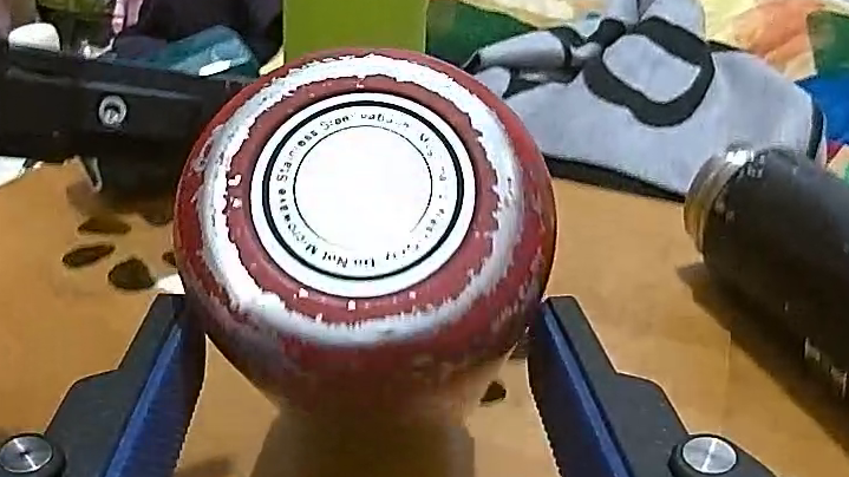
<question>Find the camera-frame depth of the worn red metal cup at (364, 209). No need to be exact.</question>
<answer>The worn red metal cup at (364, 209) sits about 0.10 m away.</answer>
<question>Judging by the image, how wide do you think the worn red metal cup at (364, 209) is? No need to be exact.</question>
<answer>Somewhere near 0.06 m.</answer>
